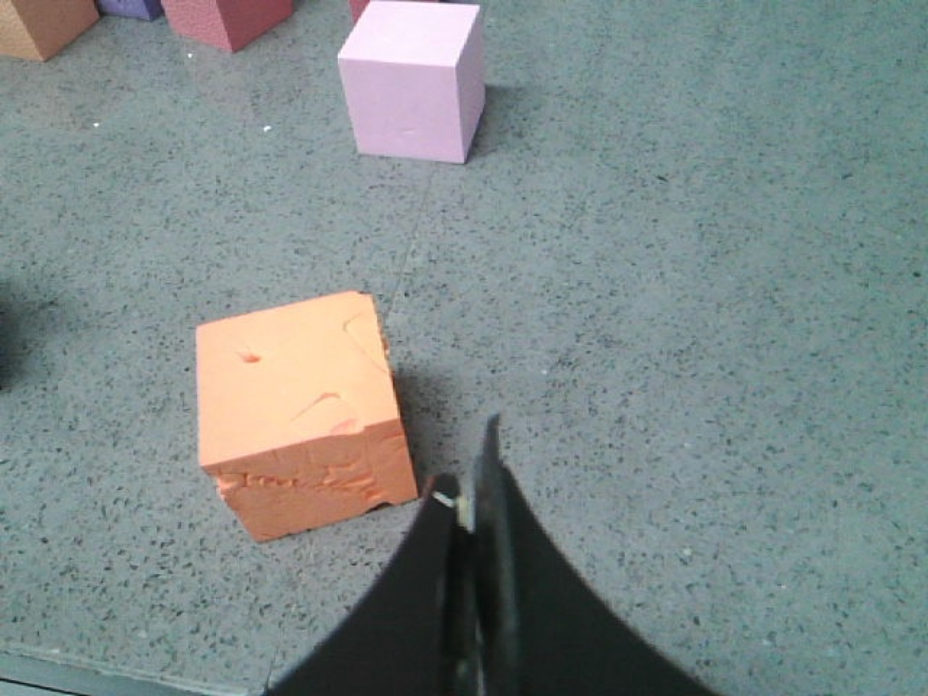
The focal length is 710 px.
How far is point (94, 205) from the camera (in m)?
0.397
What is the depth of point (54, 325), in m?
0.342
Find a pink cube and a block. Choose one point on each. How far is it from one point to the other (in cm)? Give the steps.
Pink cube: at (226, 25), depth ≈ 47.4 cm
Block: at (305, 450), depth ≈ 22.9 cm
Difference in the image plane ≈ 26.1 cm
Depth difference = 47.4 - 22.9 = 24.5 cm
Distance = √(difference in the image plane² + depth difference²) = √(26.1² + 24.5²) = 35.8 cm
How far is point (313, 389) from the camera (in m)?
0.236
